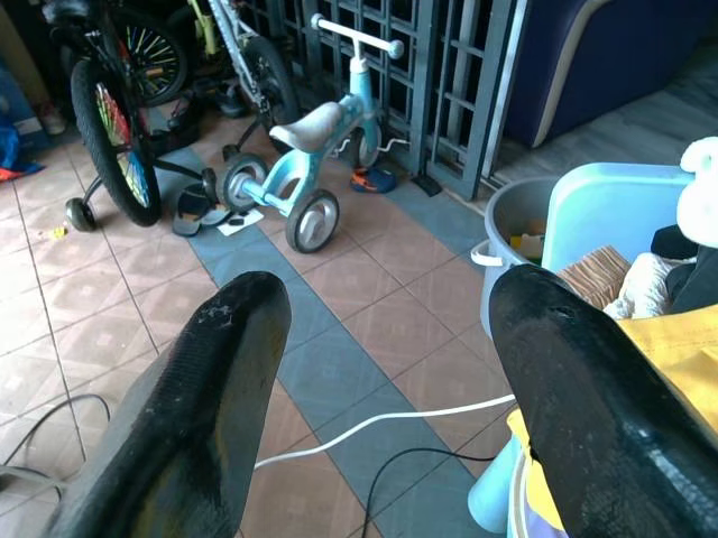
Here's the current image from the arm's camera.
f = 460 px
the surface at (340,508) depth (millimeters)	717
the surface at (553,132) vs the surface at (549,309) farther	surface at (553,132)
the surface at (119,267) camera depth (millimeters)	1055
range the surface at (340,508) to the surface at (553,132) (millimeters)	1121
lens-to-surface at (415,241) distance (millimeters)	1083
